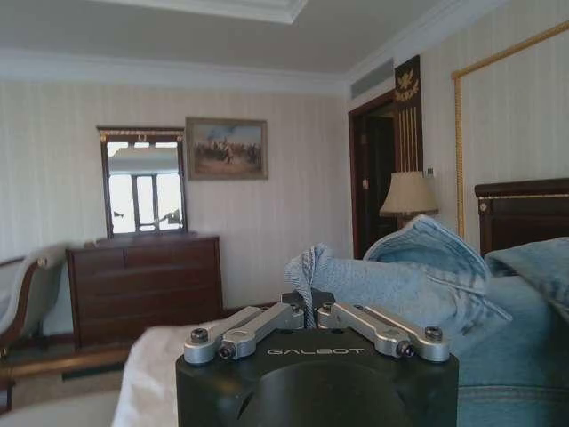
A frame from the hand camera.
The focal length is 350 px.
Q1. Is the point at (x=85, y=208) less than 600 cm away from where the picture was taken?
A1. Yes.

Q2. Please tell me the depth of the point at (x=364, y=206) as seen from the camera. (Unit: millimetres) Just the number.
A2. 3896

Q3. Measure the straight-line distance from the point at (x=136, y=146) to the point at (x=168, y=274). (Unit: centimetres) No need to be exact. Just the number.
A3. 123

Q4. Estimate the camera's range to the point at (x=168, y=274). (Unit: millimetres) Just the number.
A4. 2900

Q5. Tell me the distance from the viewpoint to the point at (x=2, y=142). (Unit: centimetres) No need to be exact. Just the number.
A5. 289

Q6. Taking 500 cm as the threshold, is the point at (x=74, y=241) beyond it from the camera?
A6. No.

